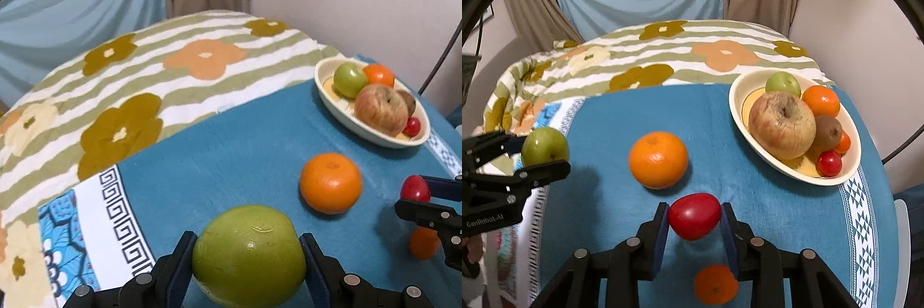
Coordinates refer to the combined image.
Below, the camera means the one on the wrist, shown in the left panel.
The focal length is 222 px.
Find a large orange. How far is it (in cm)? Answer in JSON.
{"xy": [331, 183], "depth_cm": 17.3}
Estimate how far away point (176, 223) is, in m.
0.191
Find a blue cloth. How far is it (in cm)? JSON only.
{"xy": [214, 162], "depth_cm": 23.0}
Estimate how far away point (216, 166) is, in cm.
22.6
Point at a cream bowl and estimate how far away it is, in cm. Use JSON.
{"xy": [326, 95], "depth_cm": 24.7}
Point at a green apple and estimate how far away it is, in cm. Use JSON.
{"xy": [248, 256], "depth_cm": 8.1}
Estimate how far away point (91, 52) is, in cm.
69.4
